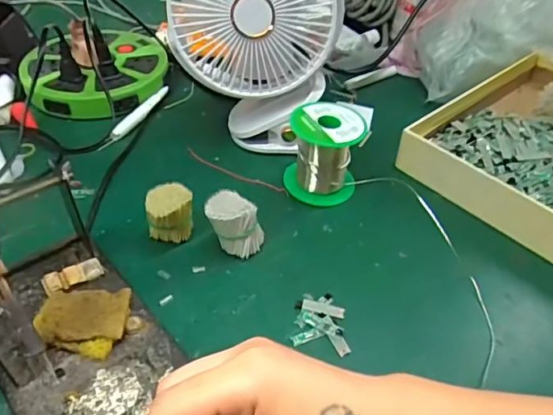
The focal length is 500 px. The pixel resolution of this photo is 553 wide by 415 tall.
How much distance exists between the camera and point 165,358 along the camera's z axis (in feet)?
1.112

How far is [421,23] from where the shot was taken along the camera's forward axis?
616 millimetres

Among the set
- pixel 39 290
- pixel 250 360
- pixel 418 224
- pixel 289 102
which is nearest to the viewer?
pixel 250 360

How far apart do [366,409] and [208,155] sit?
34.6 cm

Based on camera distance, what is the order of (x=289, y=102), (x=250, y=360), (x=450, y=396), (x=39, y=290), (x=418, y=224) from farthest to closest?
(x=289, y=102)
(x=418, y=224)
(x=39, y=290)
(x=450, y=396)
(x=250, y=360)

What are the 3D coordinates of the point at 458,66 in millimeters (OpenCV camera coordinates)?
(214, -165, 578)

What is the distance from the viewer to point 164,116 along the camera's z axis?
57.1 centimetres

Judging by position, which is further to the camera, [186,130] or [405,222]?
[186,130]

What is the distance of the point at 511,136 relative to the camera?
0.505m

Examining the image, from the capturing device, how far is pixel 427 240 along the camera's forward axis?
412 mm

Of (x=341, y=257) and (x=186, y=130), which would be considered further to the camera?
(x=186, y=130)

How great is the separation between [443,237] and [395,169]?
0.123 metres

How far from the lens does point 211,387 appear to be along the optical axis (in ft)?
0.709

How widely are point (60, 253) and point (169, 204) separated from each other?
95mm

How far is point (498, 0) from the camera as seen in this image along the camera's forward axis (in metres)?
0.567

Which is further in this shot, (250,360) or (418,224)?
(418,224)

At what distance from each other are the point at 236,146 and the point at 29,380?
290 millimetres

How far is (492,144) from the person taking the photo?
49.3 centimetres

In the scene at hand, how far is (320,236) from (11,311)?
0.252 m

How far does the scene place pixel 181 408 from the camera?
0.214 meters

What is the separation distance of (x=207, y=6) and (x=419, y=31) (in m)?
0.295

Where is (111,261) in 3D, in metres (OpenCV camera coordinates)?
(-0.134, 0.044, 0.413)

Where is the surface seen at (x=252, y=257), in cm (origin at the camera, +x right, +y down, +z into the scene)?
(-2.0, 4.1, 41.5)
